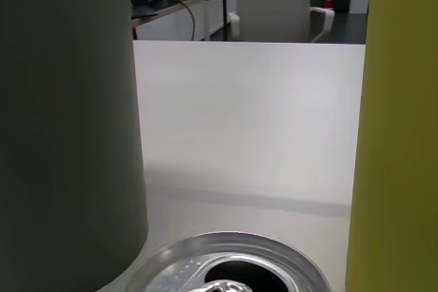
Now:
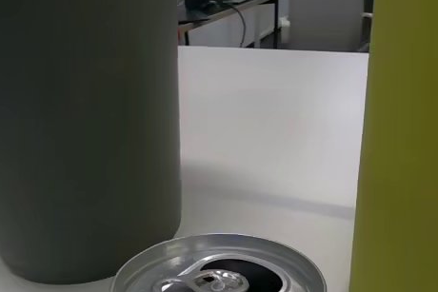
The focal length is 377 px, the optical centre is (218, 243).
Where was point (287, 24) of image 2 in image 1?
[236, 19]
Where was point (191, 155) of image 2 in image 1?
[151, 157]
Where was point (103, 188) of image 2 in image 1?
[53, 201]
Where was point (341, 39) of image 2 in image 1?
[290, 33]
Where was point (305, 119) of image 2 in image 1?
[268, 112]
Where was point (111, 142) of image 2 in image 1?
[59, 145]
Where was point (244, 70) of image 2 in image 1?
[199, 64]
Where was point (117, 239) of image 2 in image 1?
[75, 257]
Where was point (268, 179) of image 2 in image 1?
[238, 177]
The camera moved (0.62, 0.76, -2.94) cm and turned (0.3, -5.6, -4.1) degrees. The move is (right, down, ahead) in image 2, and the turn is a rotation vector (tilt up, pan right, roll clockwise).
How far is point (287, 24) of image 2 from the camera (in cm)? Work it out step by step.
Match in image 1: (236, 19)
Lens distortion: small
With the camera's turn undone = (236, 19) rotated by (-0.3, 5.6, 4.1) degrees = (289, 22)
Disparity in x = 289 - 287 = 2 px, too small to triangulate
Depth by eye ~ 219.2 cm
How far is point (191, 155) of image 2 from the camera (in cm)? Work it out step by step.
Match in image 1: (151, 157)
Lens distortion: small
With the camera's turn undone = (151, 157) rotated by (-0.3, 5.6, 4.1) degrees = (195, 157)
Disparity in x = 195 - 191 = 4 px, too small to triangulate
Depth by eye ~ 44.0 cm
